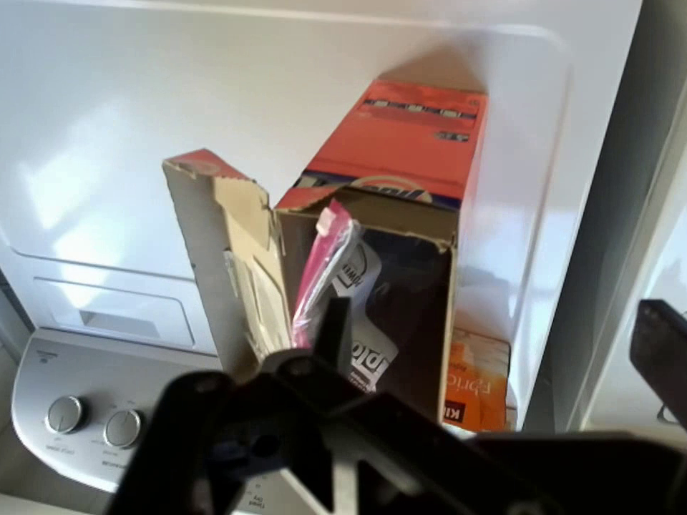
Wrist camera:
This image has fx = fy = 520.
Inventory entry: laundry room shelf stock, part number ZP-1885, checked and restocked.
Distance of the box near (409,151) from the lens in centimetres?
35.2 cm

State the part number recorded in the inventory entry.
ZP-1885

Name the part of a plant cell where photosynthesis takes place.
the chloroplast

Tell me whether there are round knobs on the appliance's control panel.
Yes, the control panel has round knobs.

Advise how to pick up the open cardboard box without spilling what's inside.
keep it upright and support the bottom

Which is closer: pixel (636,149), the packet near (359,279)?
the packet near (359,279)

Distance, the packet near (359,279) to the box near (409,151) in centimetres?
9.3 cm

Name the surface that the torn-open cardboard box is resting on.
top of a white appliance

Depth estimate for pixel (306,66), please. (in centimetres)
46.3 cm

